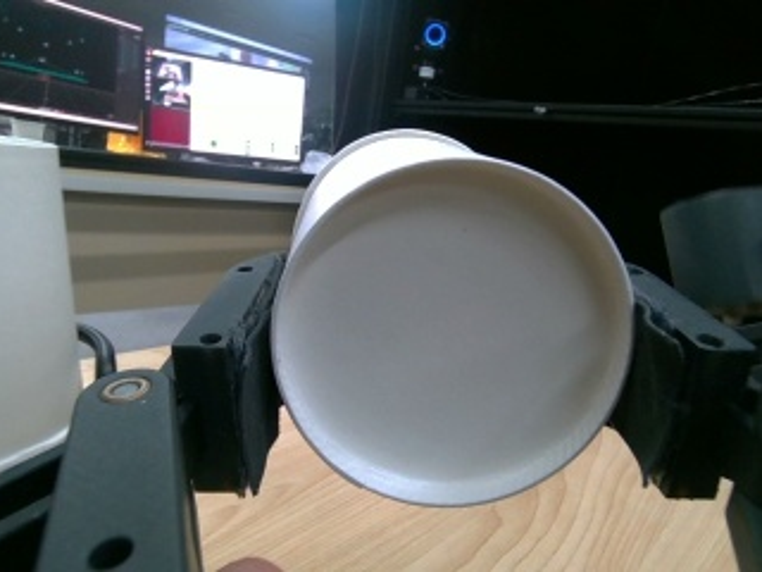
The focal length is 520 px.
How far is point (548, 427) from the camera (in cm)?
8.8
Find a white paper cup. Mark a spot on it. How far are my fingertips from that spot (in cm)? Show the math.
Where the fingertips would meet: at (426, 295), depth: about 11.2 cm
White paper cup: at (453, 313), depth: about 8.7 cm
Ahead = object depth - fingertip depth = 8.7 - 11.2 = -2.5 cm
Right of the fingertips: about 0.2 cm
Down from the fingertips: about 0.3 cm
Total distance = sqrt(ahead^2 + right^2 + down^2) = sqrt((-2.5)^2 + 0.2^2 + 0.3^2) = 2.5 cm
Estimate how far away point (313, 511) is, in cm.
31.0
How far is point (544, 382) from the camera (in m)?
0.088
